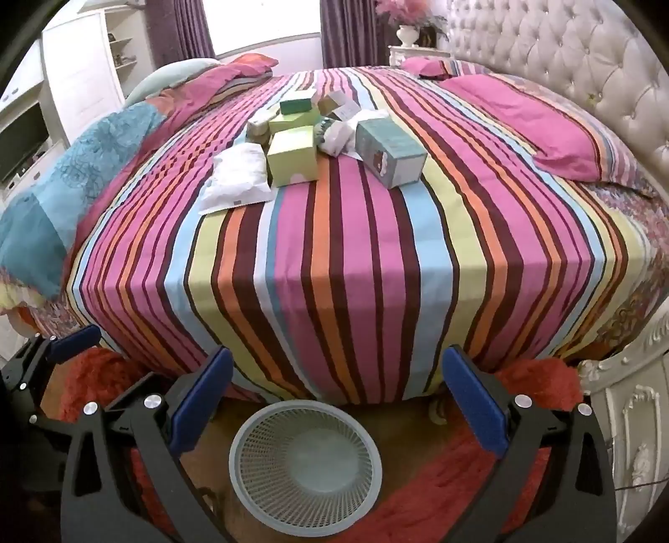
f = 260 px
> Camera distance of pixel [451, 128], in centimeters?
Roughly 40 cm.
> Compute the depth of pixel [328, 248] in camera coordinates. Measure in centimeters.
Depth: 23 cm.
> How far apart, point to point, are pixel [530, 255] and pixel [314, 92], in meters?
Around 0.39 m.
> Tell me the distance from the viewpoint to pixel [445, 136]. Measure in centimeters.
Roughly 37 cm from the viewpoint.
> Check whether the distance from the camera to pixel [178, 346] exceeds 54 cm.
No
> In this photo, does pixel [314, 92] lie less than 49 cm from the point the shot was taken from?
Yes
